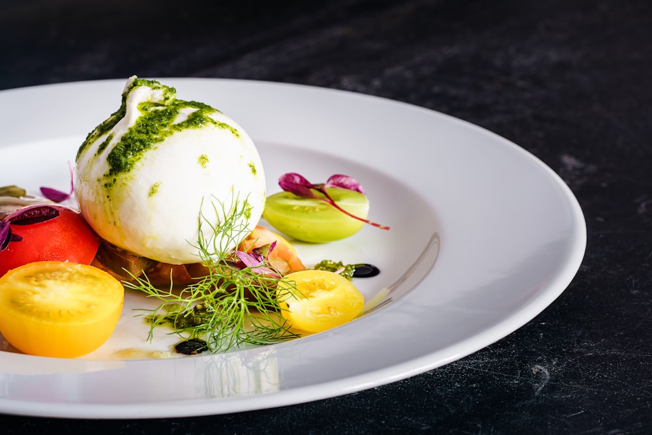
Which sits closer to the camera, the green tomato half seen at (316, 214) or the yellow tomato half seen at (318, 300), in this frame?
the yellow tomato half

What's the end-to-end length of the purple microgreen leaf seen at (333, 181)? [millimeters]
roughly 47 millimetres

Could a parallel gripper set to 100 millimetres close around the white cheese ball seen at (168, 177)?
yes

